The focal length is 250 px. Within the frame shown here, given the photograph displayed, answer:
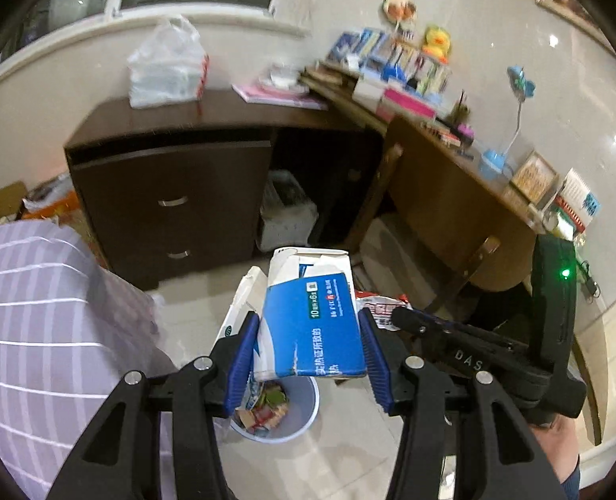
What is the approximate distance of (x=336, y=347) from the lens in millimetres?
96

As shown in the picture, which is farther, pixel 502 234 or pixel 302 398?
pixel 302 398

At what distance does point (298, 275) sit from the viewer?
0.398ft

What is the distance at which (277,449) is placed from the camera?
1.963 feet

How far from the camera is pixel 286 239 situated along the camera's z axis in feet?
3.473

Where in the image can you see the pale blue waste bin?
(301,418)

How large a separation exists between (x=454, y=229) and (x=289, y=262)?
38.6cm

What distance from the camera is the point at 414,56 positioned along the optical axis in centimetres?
79.4

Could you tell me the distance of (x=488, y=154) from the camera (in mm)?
782

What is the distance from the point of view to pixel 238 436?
0.595m

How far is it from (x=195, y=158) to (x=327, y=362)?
60.5 centimetres

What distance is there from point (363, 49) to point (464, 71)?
602 mm

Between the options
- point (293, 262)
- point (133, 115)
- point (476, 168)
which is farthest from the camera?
point (476, 168)

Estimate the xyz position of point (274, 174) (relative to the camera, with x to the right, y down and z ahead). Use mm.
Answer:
(-161, -367, 1142)

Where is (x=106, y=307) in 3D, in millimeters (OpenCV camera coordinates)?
(-234, 66, 208)

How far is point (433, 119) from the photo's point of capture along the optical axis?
81.3cm

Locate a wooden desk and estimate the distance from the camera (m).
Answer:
[444, 179], 0.375 m

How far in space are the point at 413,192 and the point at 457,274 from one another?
0.188 meters

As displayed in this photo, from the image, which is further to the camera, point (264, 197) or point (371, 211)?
point (264, 197)
